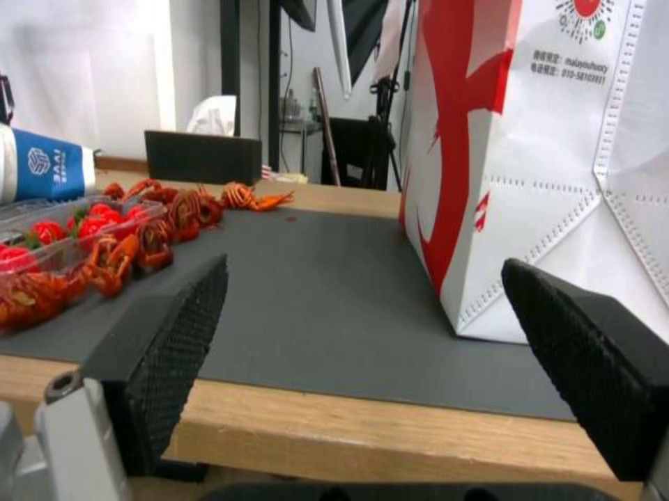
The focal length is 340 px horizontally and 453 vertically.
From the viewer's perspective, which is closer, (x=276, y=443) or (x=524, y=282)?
(x=524, y=282)

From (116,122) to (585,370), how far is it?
94.8cm

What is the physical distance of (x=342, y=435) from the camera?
0.171m

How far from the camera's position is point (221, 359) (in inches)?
8.68

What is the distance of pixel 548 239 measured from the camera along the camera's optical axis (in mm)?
238

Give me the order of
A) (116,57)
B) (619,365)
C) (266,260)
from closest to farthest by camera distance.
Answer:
(619,365) → (266,260) → (116,57)

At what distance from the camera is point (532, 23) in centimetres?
20.8

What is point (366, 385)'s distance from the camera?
0.675ft

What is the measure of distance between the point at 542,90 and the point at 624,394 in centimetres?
18.8

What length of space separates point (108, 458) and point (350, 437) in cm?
12.6

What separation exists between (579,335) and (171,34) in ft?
3.019

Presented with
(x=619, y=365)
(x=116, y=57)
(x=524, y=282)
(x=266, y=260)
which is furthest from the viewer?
(x=116, y=57)

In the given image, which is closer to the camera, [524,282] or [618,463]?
[618,463]

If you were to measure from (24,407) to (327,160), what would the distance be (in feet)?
8.589

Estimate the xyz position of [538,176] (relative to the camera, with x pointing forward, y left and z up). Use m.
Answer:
(0.228, -0.138, 0.038)

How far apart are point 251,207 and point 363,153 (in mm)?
2297

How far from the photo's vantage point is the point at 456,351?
9.53 inches

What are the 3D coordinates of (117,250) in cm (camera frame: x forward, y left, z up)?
(29.1, 19.0, 0.0)

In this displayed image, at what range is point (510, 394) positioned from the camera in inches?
8.05

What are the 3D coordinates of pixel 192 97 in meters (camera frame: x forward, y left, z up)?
(0.891, 0.381, 0.305)

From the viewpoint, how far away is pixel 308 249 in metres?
0.413

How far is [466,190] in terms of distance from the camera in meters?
0.252

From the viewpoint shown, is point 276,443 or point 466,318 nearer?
point 276,443
